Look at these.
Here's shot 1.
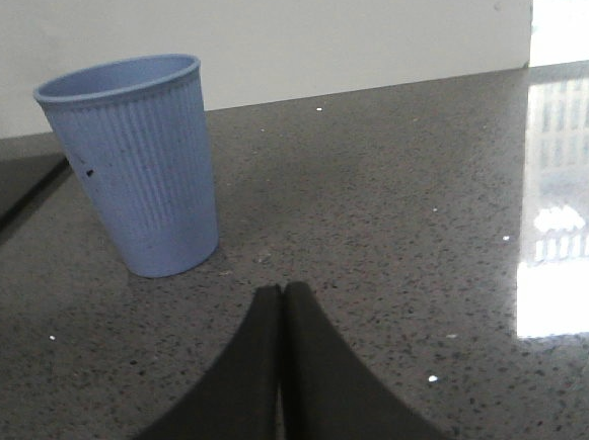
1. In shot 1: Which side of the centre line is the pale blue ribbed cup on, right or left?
left
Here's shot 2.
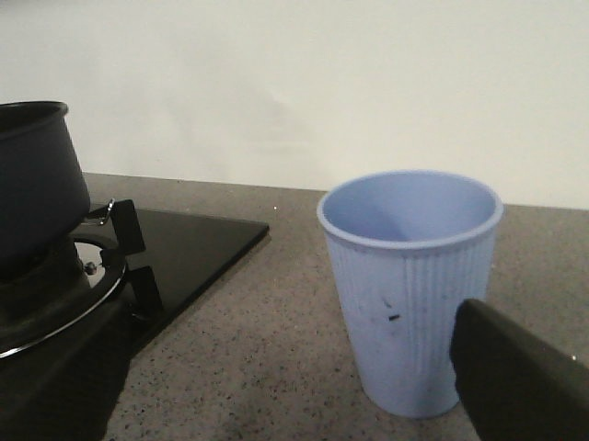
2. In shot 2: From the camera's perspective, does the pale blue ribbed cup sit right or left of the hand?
right
